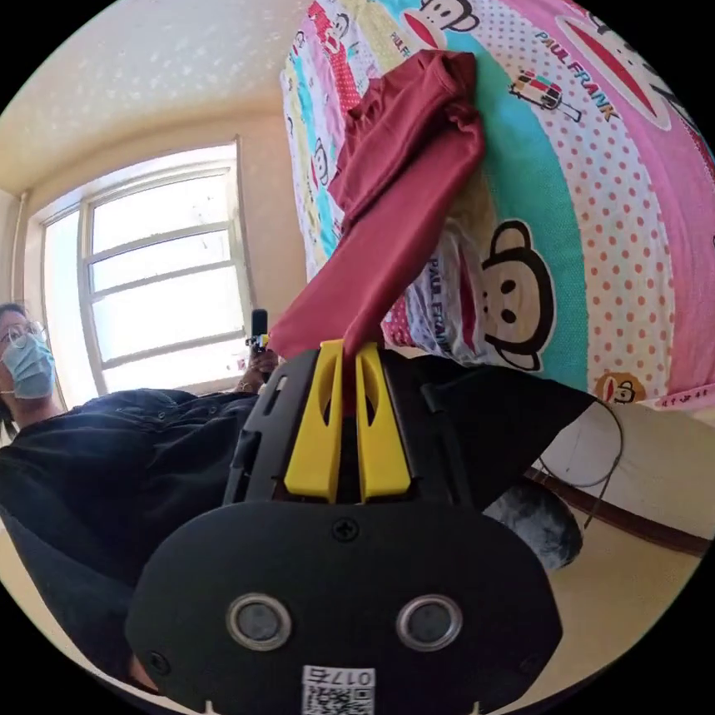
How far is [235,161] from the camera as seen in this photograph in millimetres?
1291

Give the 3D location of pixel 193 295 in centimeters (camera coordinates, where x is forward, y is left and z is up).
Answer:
(156.1, 133.2, 49.7)

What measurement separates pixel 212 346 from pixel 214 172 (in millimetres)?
1587

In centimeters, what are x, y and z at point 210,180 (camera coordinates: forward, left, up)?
(143.5, 129.2, 157.9)

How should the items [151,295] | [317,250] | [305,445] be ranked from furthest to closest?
[151,295]
[317,250]
[305,445]

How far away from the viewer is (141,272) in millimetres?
1311

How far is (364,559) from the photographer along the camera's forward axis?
4.0cm

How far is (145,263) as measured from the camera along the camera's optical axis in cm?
131.3

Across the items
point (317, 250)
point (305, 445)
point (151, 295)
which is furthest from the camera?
point (151, 295)

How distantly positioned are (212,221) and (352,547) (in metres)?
2.28

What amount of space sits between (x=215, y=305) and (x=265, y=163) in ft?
4.02

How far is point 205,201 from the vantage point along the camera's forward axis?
4.825ft

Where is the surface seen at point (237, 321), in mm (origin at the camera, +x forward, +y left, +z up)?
(1779, 1008, 298)

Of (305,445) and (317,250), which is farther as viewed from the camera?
(317,250)

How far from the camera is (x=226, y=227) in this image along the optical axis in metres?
1.59

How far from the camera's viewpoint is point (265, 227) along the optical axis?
4.839 ft

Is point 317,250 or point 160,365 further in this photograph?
point 160,365

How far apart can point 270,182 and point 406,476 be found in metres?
2.02

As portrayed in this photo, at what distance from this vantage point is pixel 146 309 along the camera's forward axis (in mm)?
1376

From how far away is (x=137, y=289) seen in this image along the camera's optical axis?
1.30 metres

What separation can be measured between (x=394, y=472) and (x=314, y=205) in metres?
1.13

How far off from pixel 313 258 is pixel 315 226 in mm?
161

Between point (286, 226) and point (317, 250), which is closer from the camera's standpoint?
point (317, 250)
